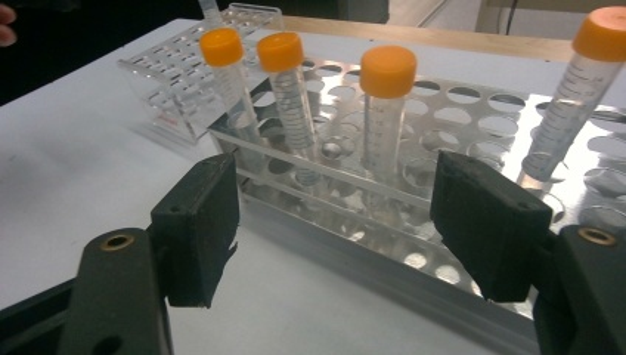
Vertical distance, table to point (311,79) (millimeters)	74
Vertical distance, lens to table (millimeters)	187
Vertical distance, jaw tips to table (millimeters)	101
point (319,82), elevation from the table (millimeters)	74
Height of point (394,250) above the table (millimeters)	22
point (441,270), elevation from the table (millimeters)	22
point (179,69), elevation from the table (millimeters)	69
